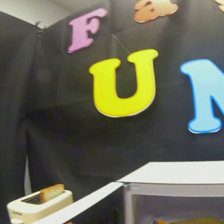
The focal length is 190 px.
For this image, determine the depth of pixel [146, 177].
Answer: 33.9 cm
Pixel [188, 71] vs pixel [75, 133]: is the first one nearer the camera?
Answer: yes
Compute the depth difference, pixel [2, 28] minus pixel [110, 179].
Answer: 27.3 cm
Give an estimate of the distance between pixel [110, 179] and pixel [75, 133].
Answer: 28.3 cm
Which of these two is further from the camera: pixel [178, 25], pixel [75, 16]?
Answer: pixel [75, 16]
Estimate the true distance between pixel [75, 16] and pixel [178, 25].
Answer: 67.6 cm
